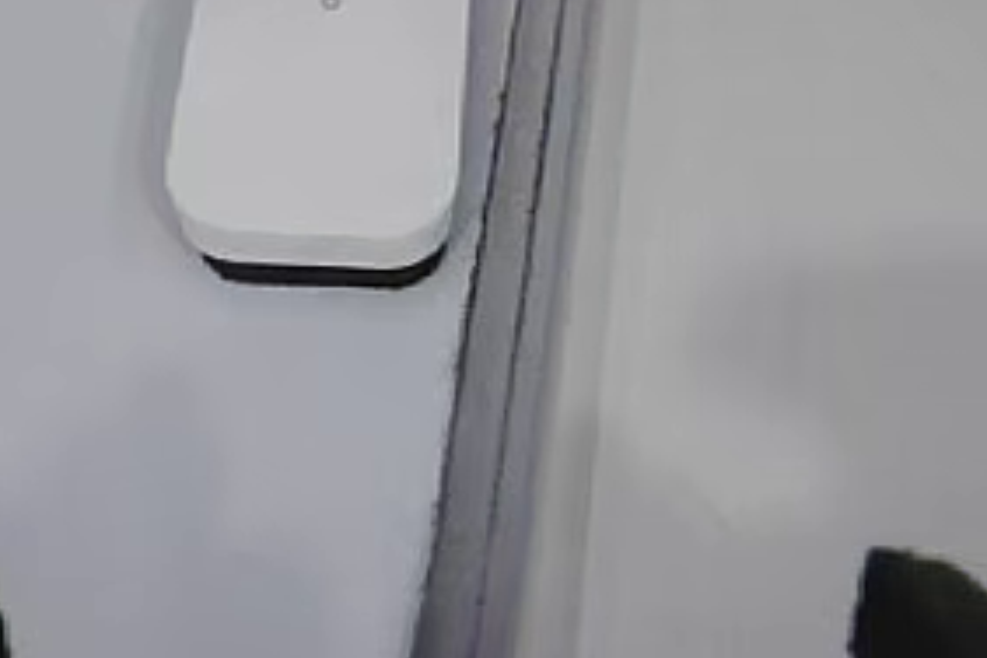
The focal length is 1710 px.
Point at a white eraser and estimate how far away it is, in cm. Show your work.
Location: (327, 71)
Opposite edges: (191, 43), (467, 64)
Span in pixels = √((467 − 191)² + (64 − 43)²) = 277 px
Physical span ≈ 6.1 cm
Depth = focal length × physical span ÷ span in pixels = 1710 × 6.1 ÷ 277 = 37.7 cm
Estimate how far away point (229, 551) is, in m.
0.329
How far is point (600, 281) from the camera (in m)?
0.384
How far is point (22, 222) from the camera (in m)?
0.390
